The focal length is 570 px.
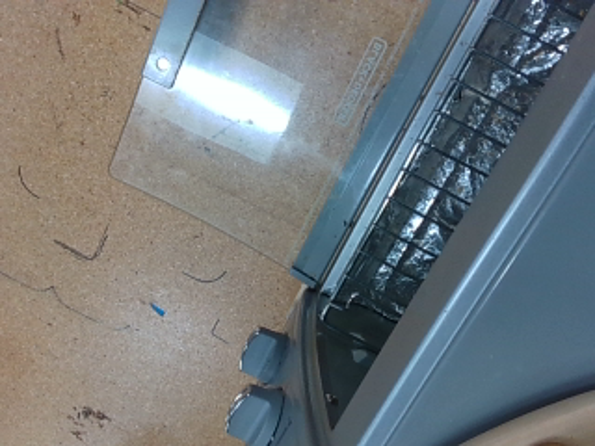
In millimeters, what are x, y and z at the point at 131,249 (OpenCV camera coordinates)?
(-156, 26, 506)

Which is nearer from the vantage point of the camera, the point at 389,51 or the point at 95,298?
the point at 389,51

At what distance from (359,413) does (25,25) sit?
40.2cm

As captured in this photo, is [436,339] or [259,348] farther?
[259,348]

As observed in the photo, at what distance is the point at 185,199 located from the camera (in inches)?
19.07

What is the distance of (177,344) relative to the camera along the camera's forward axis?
529 millimetres

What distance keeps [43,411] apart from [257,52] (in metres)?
0.415

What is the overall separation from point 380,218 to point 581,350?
18.7cm

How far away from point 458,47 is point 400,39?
0.085 meters

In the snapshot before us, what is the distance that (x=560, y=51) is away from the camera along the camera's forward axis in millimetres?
350

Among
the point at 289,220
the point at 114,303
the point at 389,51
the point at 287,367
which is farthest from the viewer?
the point at 114,303

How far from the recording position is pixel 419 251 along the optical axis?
15.50 inches

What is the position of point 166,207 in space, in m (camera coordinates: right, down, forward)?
(-0.120, -0.011, 0.489)

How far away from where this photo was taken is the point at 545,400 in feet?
0.721

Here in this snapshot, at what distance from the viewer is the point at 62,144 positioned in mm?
484

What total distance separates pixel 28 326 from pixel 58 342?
0.032 m

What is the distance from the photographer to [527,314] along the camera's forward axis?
0.703ft

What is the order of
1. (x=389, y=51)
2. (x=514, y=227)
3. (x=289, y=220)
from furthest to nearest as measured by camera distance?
(x=289, y=220) > (x=389, y=51) > (x=514, y=227)

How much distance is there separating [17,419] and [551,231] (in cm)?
57.2

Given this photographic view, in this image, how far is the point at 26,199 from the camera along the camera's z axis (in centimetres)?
50.5

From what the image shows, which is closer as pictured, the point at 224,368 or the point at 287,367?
the point at 287,367

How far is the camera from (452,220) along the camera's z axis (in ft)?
1.271

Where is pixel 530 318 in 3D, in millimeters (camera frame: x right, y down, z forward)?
(84, 37, 214)
